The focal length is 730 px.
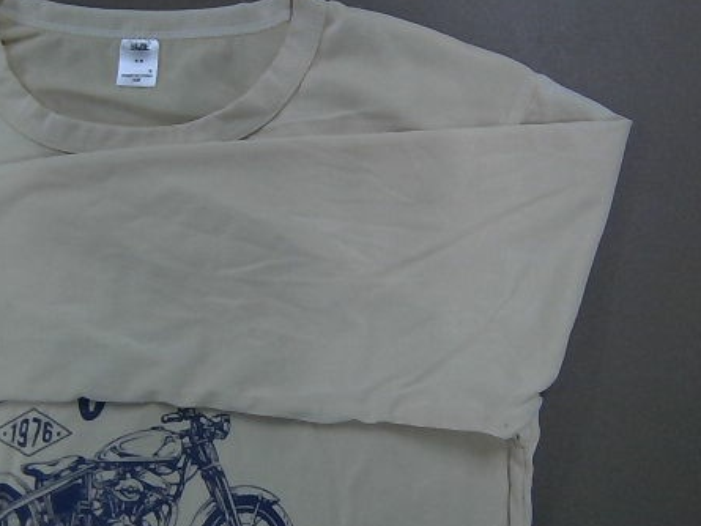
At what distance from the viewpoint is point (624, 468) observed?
0.337 m

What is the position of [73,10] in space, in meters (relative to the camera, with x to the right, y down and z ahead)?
(-0.147, -0.134, 0.384)

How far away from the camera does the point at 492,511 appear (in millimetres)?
334

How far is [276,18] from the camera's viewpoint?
0.376m

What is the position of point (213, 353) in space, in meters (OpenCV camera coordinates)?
(-0.066, 0.044, 0.353)

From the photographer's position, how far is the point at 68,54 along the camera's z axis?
0.381 meters

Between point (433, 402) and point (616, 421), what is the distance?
0.086m

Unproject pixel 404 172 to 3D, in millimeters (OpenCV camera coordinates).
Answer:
(26, -45, 359)

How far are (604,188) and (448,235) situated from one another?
0.253ft

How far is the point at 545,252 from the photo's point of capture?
0.344 metres

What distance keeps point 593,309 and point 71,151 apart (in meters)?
0.272

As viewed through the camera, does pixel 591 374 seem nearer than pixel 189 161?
Yes

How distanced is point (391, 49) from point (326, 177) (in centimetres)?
7.3

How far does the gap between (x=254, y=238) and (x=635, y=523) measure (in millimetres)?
223

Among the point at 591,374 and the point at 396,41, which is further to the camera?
the point at 396,41

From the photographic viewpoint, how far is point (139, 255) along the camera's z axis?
0.364 m

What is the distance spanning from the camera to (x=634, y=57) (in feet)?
1.187

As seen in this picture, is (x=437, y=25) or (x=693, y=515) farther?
(x=437, y=25)

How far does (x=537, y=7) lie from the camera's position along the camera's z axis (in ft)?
1.209

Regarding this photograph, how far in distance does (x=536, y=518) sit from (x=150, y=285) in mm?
215

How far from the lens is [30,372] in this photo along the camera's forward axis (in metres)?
0.357
